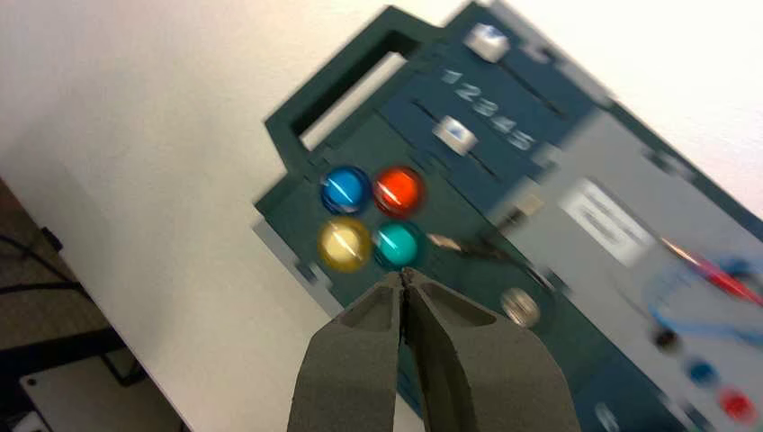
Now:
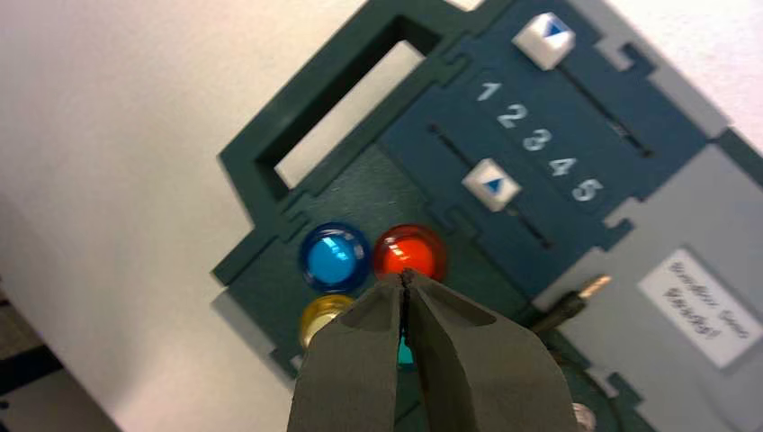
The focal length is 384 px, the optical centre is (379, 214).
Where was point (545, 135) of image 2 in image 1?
[494, 106]
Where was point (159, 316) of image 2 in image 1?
[193, 276]
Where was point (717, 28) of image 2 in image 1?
[625, 55]
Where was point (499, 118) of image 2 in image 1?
[462, 95]
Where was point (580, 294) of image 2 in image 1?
[523, 215]
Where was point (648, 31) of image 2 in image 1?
[577, 56]
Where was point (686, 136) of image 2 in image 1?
[587, 106]
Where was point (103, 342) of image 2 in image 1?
[143, 300]
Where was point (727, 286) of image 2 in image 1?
[624, 207]
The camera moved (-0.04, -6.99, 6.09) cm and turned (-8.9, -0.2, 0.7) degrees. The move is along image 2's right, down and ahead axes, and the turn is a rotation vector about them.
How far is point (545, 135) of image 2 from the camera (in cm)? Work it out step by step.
Same point in image 1: (494, 106)
Lens distortion: small
Corrected for the turn = (494, 106) rotated by (8.9, 0.2, -0.7) degrees = (501, 36)
Shift in y = 36 - 135 = -99 px
Pixels from centre = 36 - 214 = -178 px
Depth = (focal length * move down - pixels from centre * move ahead) / shift = (384 * (-6.99) - (-178) * 6.09) / (-99) = (-2684.16 - (-1084.02)) / (-99) = -1600.14 / (-99) = 16.2 cm
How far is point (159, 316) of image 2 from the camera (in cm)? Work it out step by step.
Same point in image 1: (193, 276)
Lens distortion: small
Corrected for the turn = (193, 276) rotated by (8.9, 0.2, -0.7) degrees = (197, 218)
Shift in y = 218 - 316 = -98 px
Pixels from centre = 218 - 214 = 4 px
Depth = (focal length * move down - pixels from centre * move ahead) / shift = (384 * (-6.99) - 4 * 6.09) / (-98) = (-2684.16 - 24.36) / (-98) = -2708.52 / (-98) = 27.6 cm
